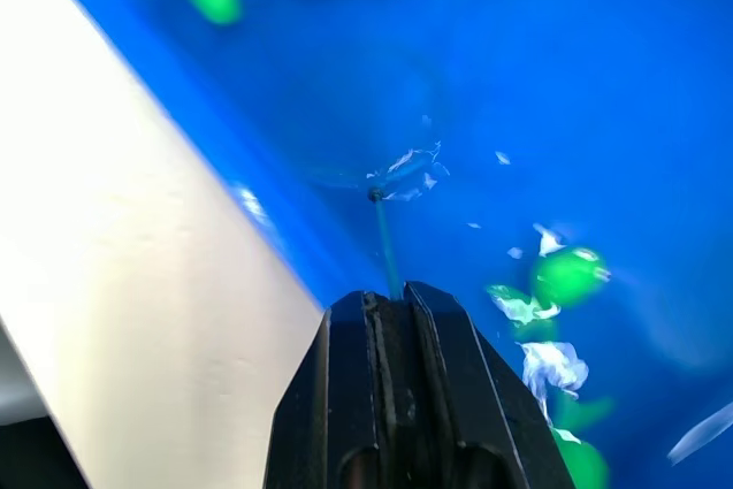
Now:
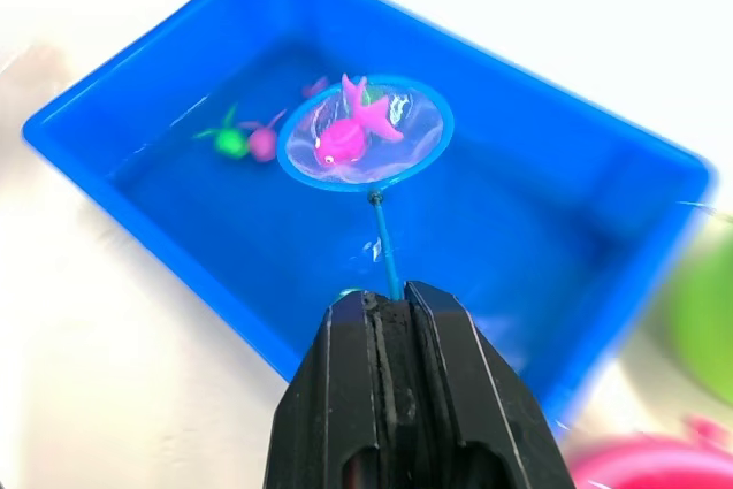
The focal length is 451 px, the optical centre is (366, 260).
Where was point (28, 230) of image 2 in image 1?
[48, 60]
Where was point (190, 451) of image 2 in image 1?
[234, 384]
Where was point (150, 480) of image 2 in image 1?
[186, 407]
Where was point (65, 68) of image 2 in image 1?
out of view
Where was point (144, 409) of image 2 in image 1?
[182, 319]
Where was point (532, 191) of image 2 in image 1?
out of view
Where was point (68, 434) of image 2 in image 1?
[98, 332]
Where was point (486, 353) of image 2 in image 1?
on the gripper
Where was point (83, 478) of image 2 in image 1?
[114, 387]
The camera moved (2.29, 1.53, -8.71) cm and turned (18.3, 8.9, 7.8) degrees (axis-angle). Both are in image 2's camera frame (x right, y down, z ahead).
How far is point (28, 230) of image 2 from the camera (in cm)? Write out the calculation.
In image 1: (48, 60)
Lens distortion: small
Corrected for the turn = (48, 60) rotated by (-18.3, -8.9, -7.8) degrees = (-57, 251)
Disparity in x = -57 − 28 = -85 px
Pixels from centre = -57 − 366 = -423 px
Depth = (focal length × move right − pixels from centre × move ahead) / disparity = (451 × 2.29 − (-423) × (-8.71)) / (-85) = (1032.79 − 3684.33) / (-85) = -2651.54 / (-85) = 31.2 cm
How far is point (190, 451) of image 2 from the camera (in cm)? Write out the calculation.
In image 1: (234, 384)
Lens distortion: small
Corrected for the turn = (234, 384) rotated by (-18.3, -8.9, -7.8) degrees = (157, 603)
Disparity in y = 603 − 451 = 152 px
Pixels from centre = 603 − 260 = 343 px
Depth = (focal length × move down − pixels from centre × move ahead) / disparity = (451 × 1.53 − 343 × (-8.71)) / 152 = (690.03 − (-2987.53)) / 152 = 3677.56 / 152 = 24.2 cm
